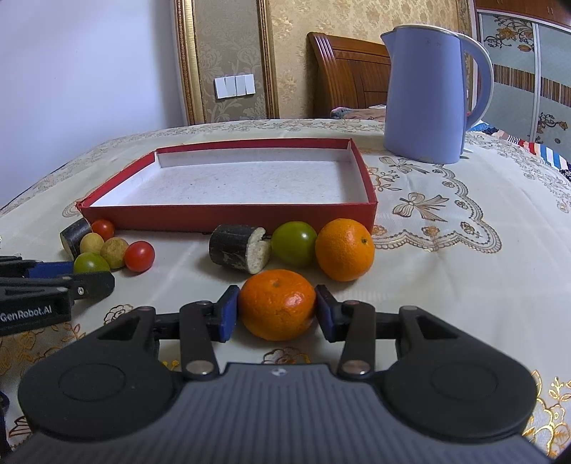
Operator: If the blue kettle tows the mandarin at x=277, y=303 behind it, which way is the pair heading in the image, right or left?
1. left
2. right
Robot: 2
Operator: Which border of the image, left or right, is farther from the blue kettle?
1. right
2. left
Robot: 2
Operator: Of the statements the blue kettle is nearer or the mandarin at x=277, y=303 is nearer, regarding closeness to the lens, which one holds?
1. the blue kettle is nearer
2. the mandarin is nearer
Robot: 2
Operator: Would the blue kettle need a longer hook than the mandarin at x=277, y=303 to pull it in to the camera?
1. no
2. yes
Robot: 2
